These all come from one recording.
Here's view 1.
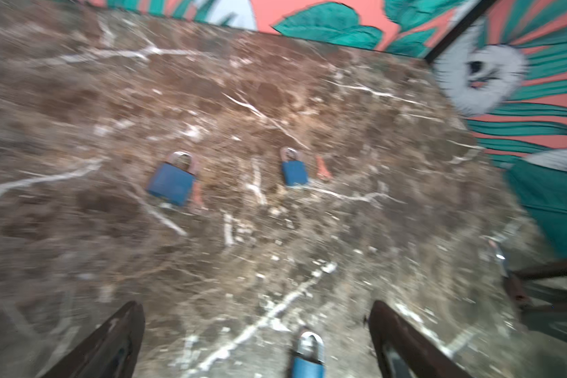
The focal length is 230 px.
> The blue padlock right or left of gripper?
left
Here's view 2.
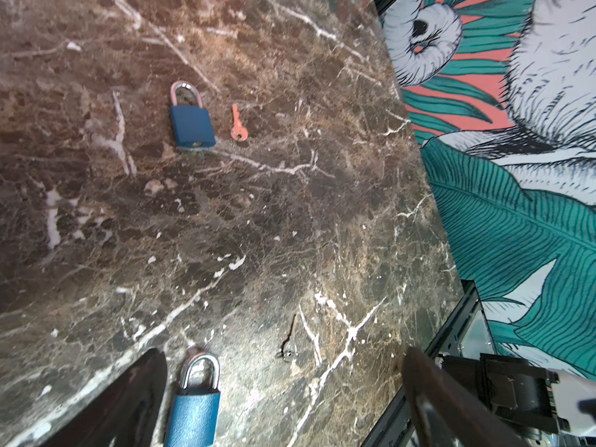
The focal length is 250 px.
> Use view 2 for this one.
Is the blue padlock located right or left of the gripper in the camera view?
left
